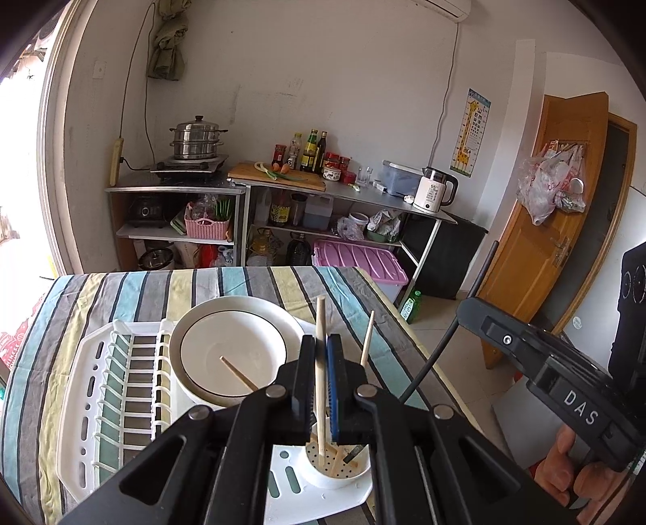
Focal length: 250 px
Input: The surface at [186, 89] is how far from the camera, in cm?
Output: 97.2
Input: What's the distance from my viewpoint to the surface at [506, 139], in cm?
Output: 127.9
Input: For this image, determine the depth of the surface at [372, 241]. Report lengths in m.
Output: 1.542
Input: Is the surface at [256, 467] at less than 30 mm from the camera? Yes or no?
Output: no
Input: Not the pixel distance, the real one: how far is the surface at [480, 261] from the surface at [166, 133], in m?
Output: 2.451
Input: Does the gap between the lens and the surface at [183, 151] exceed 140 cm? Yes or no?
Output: no
